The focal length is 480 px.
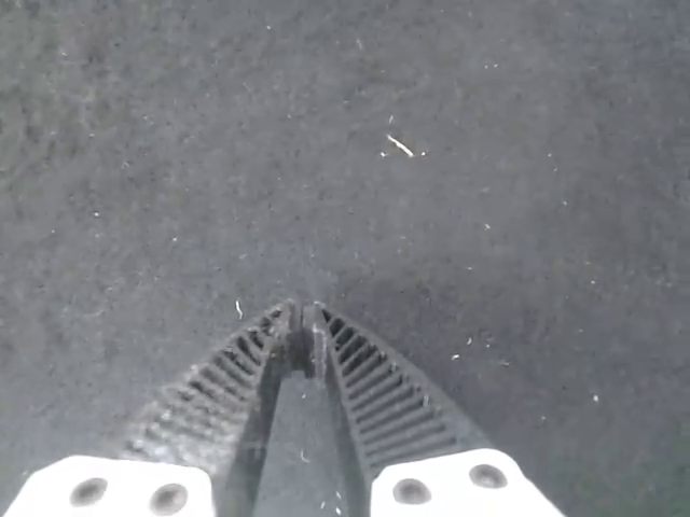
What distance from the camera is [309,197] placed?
139 millimetres

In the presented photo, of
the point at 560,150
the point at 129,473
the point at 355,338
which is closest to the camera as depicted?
the point at 129,473

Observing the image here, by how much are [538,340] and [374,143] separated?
71mm

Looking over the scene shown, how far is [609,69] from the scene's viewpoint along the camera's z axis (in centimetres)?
13.7

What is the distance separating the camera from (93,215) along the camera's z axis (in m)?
0.143

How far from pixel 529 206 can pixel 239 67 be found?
3.67 inches

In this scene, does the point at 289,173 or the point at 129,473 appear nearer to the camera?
the point at 129,473

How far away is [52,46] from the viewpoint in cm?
14.9

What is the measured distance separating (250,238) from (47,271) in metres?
0.060

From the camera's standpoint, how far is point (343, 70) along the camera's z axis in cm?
14.2

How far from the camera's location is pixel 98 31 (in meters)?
0.148

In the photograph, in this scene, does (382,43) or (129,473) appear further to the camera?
(382,43)

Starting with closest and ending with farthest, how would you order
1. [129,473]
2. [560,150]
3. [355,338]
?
1. [129,473]
2. [355,338]
3. [560,150]

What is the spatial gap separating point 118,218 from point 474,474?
0.119 metres

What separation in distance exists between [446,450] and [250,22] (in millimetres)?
129

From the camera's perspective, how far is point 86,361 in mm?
139

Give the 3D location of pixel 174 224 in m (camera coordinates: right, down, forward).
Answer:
(-0.053, -0.010, 0.141)

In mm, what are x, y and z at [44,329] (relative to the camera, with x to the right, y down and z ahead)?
(-90, 20, 141)

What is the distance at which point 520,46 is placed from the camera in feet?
0.458

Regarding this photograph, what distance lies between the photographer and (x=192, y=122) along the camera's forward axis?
0.471 ft

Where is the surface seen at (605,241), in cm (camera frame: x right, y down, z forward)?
(6.8, -0.5, 13.3)

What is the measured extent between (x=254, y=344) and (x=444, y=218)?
6.4 cm
